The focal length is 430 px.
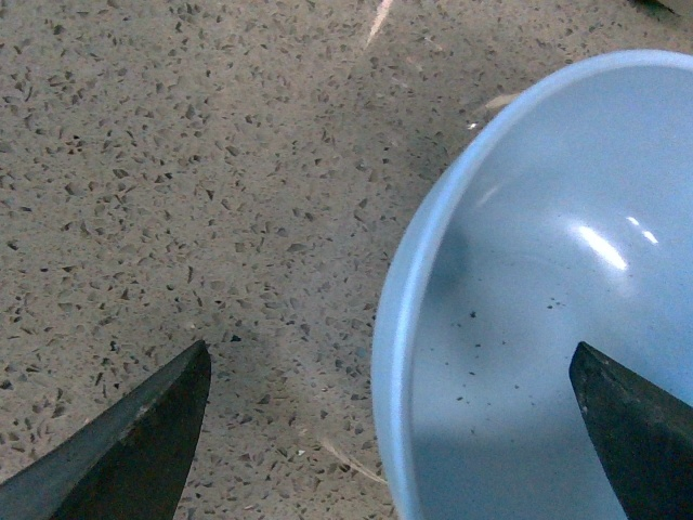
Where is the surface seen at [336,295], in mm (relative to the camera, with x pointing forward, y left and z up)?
(124, 3, -8)

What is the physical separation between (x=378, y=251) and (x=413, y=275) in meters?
0.064

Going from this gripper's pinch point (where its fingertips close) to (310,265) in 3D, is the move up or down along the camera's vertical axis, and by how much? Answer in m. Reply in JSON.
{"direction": "up", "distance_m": 0.021}

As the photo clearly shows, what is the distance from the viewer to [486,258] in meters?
0.133

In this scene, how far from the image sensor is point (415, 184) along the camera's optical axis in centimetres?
13.4

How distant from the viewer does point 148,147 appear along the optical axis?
4.45 inches

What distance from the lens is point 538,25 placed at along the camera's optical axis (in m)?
0.154

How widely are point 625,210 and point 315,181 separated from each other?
0.311 ft

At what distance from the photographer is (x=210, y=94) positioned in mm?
118

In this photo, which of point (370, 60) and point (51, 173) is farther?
point (370, 60)

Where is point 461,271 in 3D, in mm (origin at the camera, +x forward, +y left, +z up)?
(132, -35, -2)

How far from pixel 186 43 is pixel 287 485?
12.4 cm

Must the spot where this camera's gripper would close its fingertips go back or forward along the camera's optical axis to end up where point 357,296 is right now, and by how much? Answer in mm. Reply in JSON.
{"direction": "forward", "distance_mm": 25}

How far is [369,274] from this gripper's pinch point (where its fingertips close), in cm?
3.2

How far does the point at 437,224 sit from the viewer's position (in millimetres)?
66

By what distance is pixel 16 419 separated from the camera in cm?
10.0

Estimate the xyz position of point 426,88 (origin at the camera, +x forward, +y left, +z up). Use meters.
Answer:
(0.138, -0.026, 0.057)

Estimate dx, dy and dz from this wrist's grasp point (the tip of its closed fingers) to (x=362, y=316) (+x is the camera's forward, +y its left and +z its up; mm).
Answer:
(24, 4, 7)

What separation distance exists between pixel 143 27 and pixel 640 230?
0.513 ft

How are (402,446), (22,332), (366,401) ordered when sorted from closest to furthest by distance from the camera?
(402,446)
(22,332)
(366,401)

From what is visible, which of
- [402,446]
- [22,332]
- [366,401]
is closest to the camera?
[402,446]

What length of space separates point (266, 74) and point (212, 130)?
23 millimetres

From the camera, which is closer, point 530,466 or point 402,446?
point 402,446

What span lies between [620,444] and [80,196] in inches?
5.26

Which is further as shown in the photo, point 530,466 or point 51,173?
point 530,466

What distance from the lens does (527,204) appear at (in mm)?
131

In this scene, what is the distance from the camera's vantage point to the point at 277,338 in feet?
0.389
